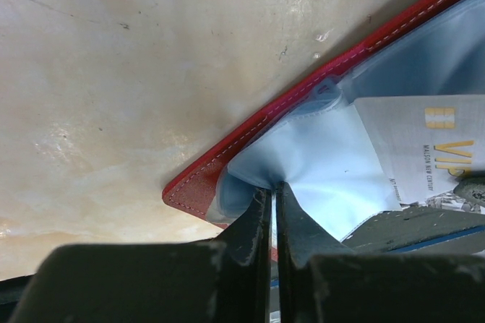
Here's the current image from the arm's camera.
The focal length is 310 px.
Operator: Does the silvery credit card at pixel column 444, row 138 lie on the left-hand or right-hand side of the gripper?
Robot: Right.
